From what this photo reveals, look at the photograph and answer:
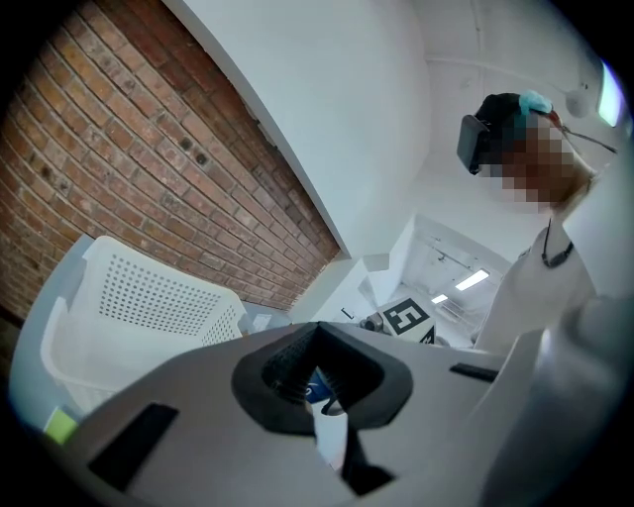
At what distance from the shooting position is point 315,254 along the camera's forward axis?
105.5 cm

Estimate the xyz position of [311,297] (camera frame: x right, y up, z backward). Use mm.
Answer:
(-54, -363, -1168)

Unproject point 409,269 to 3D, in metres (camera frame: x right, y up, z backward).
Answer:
(3.006, -0.581, -4.486)

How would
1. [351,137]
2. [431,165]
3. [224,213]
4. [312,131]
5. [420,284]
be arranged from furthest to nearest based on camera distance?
[420,284]
[431,165]
[351,137]
[224,213]
[312,131]

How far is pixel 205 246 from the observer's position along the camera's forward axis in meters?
0.505

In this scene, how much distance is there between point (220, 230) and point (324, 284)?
0.860m

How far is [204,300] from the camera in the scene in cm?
32.1

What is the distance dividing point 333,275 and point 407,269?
4.460 meters

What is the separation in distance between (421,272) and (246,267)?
16.136 ft

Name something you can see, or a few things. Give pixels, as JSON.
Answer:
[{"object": "basket", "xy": [139, 297]}]

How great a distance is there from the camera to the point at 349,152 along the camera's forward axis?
61.1 centimetres

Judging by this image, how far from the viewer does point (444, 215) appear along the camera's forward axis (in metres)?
1.082

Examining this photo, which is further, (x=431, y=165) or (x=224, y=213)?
(x=431, y=165)

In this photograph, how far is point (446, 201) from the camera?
112.1cm

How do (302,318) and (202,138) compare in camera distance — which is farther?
(302,318)

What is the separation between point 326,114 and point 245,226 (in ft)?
1.783

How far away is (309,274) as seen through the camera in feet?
3.709

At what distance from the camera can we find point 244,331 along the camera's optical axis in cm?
31.3
